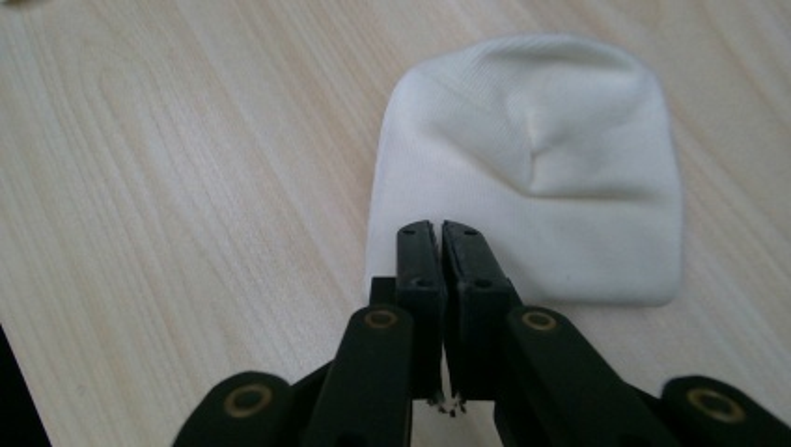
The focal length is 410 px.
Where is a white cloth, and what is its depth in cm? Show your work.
Pixel: (525, 148)
Edge pixels: (376, 162), (677, 172)
Span in pixels = √((677 - 376)² + (172 - 162)²) = 301 px
Actual span ≈ 7.9 cm
Distance = focal length · actual span / span in pixels = 410 · 7.9 / 301 = 10.8 cm
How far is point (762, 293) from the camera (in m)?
0.119
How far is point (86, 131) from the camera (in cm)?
14.3
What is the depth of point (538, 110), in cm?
11.2
